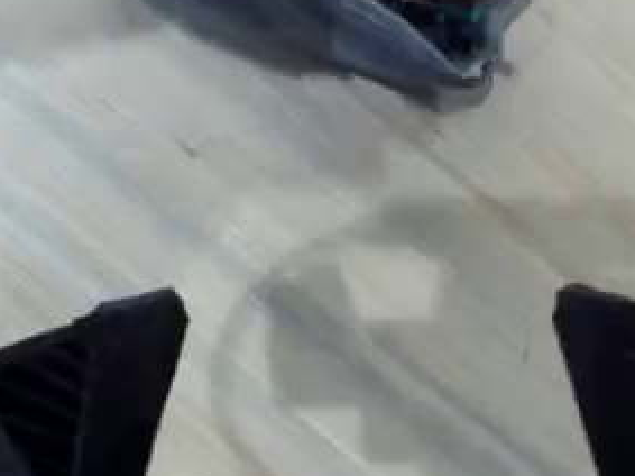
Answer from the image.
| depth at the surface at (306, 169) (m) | 0.42 |
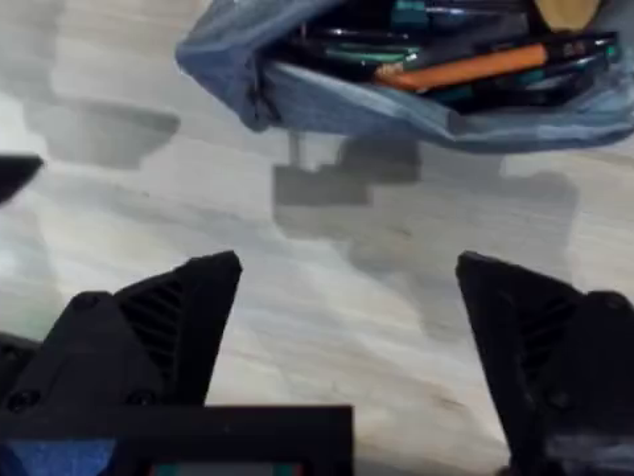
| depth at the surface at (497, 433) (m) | 0.36 |
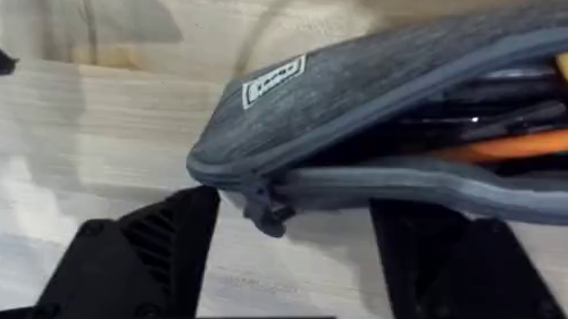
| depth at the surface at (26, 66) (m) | 0.28 |
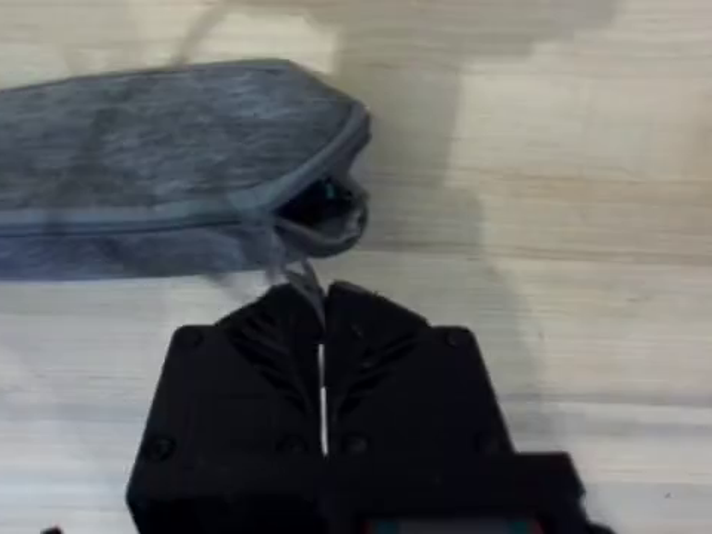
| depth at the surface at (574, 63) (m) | 0.26 |
